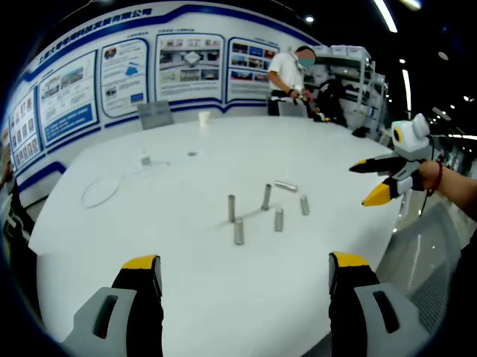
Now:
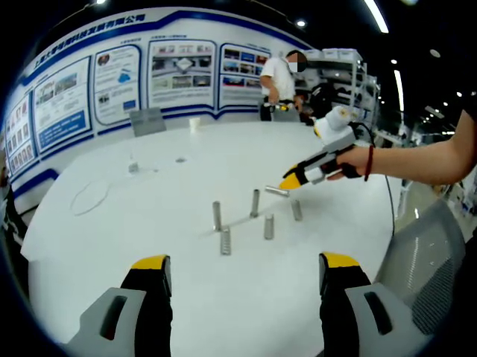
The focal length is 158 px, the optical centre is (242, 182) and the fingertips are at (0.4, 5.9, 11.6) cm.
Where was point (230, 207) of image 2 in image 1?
[243, 199]
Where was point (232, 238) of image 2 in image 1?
[244, 230]
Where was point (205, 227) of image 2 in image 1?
[218, 220]
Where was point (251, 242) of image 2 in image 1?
[262, 234]
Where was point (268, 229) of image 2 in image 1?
[278, 222]
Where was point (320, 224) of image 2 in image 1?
[327, 218]
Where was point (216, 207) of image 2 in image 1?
[231, 200]
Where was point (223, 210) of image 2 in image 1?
[237, 202]
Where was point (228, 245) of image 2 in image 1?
[241, 236]
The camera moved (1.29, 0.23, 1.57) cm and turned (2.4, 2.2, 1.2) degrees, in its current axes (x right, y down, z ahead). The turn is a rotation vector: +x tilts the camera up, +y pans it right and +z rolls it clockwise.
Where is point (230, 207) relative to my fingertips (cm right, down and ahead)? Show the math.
Same point in image 1: (243, 199)
Lens distortion: small
Without the rotation = (243, 199) rotated by (-2.4, -2.2, -1.2) degrees = (237, 206)
Shift in x = 237 − 230 = 7 px, too small to triangulate
Depth ≈ 32.5 cm
Right of the camera = (x − centre x) × depth ÷ focal length = (230 − 242) × 32.5 ÷ 158 = -2.5 cm
Down from the camera = (y − centre y) × depth ÷ focal length = (207 − 182) × 32.5 ÷ 158 = 5.1 cm
Offset = (right, down, depth) − fingertips = (-2.5, 5.1, 32.5) − (0.4, 5.9, 11.6) = (-2.9, -0.8, 20.9) cm
If I closed now, would that point be between the fingertips? no
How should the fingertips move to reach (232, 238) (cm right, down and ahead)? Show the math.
Same point in image 1: (244, 230)
Lens distortion: small
Without the rotation = (244, 230) rotated by (-2.4, -2.2, -1.2) degrees = (239, 237)
Shift in x = 239 − 232 = 7 px, too small to triangulate
Depth ≈ 25.4 cm
Right of the camera ≈ -1.7 cm
Down from the camera ≈ 9.5 cm
Offset = (right, down, depth) − fingertips = (-1.7, 9.5, 25.4) − (0.4, 5.9, 11.6) = (-2.1, 3.6, 13.8) cm
If I closed now, would that point be between the fingertips? no
